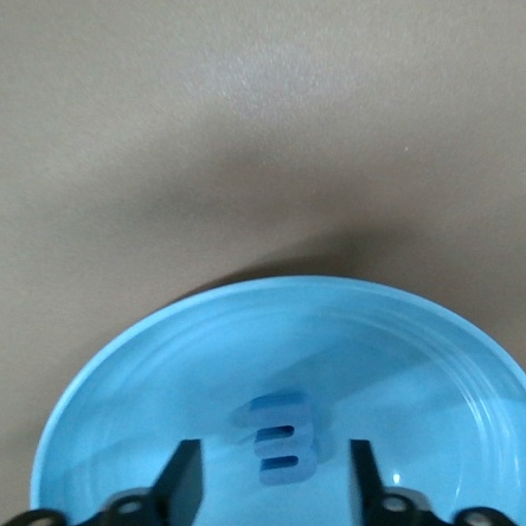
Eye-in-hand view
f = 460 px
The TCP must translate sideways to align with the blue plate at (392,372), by 4 centimeters to the right.
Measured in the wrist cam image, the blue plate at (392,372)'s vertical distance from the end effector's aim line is 3 centimeters up.
